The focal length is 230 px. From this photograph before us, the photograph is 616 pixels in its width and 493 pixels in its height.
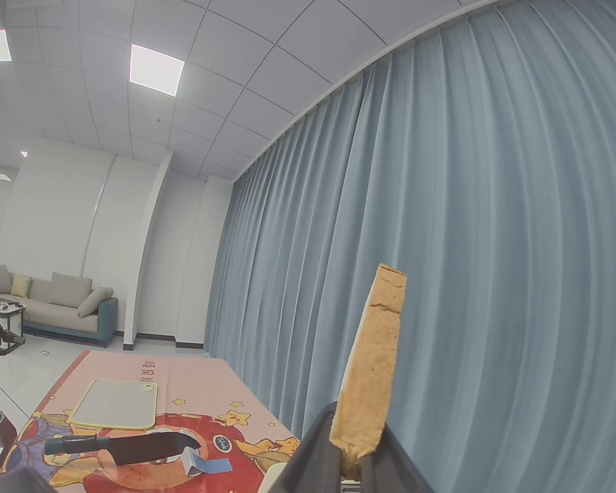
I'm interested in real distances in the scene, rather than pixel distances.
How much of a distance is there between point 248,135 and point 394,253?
8.708 ft

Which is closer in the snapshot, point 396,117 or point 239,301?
point 396,117

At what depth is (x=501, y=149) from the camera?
2.037 feet

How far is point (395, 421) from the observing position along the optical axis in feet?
2.166

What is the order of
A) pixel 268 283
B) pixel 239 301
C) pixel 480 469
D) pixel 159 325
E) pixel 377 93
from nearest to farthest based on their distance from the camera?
pixel 480 469
pixel 377 93
pixel 268 283
pixel 239 301
pixel 159 325

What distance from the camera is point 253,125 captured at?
2652mm

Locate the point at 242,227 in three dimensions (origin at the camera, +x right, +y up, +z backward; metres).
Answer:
(-0.801, 0.237, -2.896)

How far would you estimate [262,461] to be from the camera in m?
0.331

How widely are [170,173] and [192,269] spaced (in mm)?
1691

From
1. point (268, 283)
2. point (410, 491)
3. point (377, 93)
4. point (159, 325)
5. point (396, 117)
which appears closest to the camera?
point (410, 491)

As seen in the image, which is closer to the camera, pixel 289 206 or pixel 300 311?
pixel 300 311

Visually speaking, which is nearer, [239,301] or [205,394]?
[205,394]

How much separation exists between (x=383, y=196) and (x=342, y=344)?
2.394 ft

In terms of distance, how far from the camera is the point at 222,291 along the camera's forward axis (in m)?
2.960

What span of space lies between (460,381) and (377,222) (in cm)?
74.5

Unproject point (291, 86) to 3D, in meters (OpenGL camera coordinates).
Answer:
(-0.203, 1.490, -2.028)

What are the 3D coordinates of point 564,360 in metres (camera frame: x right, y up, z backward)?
(0.621, -0.258, -0.313)

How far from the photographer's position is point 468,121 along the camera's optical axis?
2.571ft

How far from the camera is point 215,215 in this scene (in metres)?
3.911

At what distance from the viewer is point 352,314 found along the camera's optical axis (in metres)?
1.002

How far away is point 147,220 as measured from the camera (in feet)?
10.073

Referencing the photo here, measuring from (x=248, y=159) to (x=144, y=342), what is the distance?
3.140 meters

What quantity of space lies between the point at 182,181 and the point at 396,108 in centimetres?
379.8
